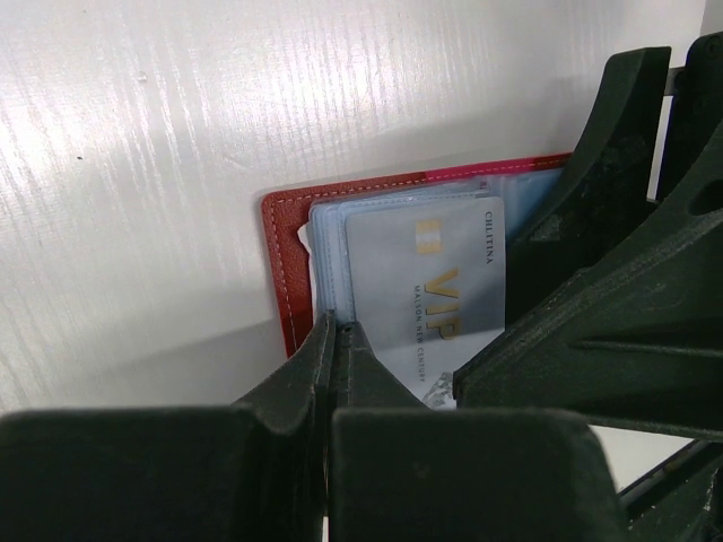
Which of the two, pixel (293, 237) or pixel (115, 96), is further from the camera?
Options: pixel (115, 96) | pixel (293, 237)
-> pixel (293, 237)
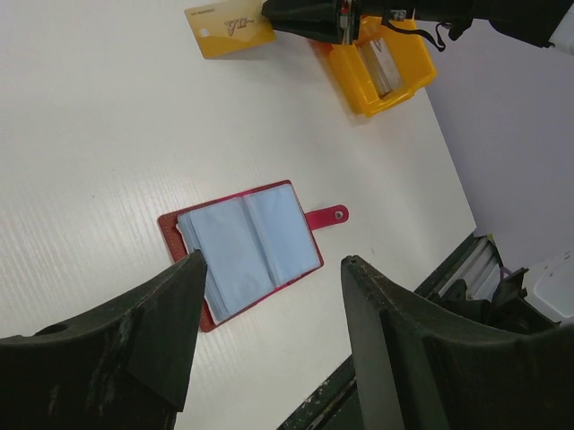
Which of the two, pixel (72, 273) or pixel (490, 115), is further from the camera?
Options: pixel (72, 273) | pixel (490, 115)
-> pixel (490, 115)
